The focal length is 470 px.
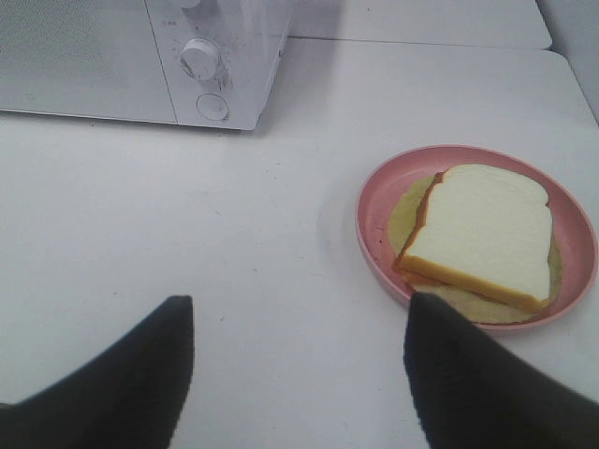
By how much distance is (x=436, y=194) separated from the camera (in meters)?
0.42

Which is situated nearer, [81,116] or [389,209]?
[389,209]

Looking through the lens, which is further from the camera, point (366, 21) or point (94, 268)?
point (366, 21)

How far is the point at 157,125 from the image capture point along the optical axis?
57.7 centimetres

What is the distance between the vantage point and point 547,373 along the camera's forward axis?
0.36m

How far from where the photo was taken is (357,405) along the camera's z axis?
0.35 m

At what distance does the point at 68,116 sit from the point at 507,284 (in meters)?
0.53

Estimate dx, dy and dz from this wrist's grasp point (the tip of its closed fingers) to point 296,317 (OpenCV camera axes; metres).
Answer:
(-0.002, 0.064, 0.279)

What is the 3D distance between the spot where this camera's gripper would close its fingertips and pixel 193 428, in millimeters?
268

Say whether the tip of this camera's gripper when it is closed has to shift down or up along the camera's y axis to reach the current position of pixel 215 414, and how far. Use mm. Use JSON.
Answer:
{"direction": "down", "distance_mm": 123}

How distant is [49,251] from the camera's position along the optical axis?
0.45 metres

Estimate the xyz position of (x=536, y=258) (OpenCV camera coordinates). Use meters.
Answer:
(0.188, 0.041, 0.373)

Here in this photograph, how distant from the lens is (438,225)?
0.40 m

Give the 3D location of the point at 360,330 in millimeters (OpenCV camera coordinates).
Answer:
(52, 104, 390)

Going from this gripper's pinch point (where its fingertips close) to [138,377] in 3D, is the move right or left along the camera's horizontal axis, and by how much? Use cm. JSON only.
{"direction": "left", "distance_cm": 2.8}

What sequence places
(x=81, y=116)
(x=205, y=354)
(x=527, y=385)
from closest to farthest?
(x=527, y=385) < (x=205, y=354) < (x=81, y=116)

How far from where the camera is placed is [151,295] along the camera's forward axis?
0.42m

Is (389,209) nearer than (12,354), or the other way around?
(12,354)

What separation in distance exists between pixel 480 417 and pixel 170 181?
470 mm

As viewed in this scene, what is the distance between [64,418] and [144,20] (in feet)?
1.50

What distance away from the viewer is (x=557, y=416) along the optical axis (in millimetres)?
67

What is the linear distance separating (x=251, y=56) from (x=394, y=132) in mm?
194

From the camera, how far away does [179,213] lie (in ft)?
1.58

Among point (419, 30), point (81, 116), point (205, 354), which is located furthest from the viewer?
point (419, 30)

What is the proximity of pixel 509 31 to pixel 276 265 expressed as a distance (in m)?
0.55

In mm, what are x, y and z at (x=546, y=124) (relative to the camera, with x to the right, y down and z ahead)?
(297, -98, 566)

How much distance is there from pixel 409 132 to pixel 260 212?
0.21 metres
